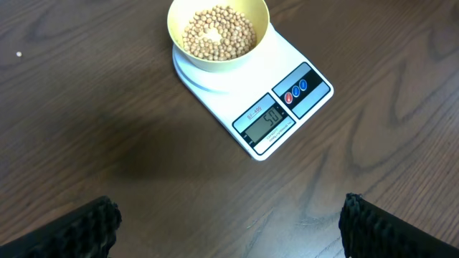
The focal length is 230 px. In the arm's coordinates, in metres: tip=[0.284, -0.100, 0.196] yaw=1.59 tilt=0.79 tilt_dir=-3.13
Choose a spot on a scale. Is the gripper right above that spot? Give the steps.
Scale: at (263, 97)
Spot straight below the gripper: (228, 210)
Gap right in the image ≈ 0.045 m
Gap up in the image ≈ 0.142 m
Image right, in the arm's axes = (cos(yaw), sin(yaw)) = (cos(1.59), sin(1.59)) = (-0.019, 1.000)
Image up, in the arm's axes = (-sin(yaw), cos(yaw)) = (-1.000, -0.019)
Move = gap right × image right + gap up × image up = 0.045 × (-0.019, 1.000) + 0.142 × (-1.000, -0.019) = (-0.143, 0.042) m
New position = tip + move = (0.284, -0.100) + (-0.143, 0.042) = (0.141, -0.058) m
Length of the move = √((-0.143)² + 0.042²) = 0.149 m
Lined up (within 0.02 m)? 0.149 ≥ 0.02, so no
